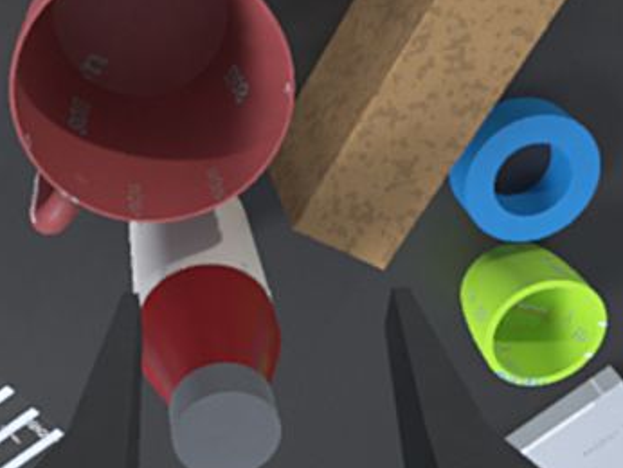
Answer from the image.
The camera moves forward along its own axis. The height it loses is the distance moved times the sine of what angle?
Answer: 59°
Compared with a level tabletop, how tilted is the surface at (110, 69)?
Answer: 0°
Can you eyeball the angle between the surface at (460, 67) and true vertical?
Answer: 90°
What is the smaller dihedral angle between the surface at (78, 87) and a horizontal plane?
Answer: 81°
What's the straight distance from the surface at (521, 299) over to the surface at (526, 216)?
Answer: 5.1 cm
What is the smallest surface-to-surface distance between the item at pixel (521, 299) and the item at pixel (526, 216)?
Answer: 0.9 cm
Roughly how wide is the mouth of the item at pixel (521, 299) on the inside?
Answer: 4.4 cm
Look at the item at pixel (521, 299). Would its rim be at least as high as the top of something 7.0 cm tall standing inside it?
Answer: no
